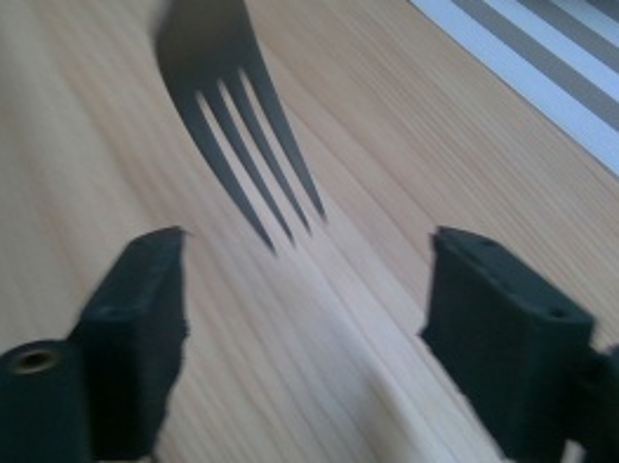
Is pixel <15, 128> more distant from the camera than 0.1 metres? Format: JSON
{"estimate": true}

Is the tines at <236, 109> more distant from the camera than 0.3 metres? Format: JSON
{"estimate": false}

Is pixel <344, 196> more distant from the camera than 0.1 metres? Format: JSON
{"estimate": true}

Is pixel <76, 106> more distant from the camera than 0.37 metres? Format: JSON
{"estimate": false}

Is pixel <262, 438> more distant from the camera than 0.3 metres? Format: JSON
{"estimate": false}

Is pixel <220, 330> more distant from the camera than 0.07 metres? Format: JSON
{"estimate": true}

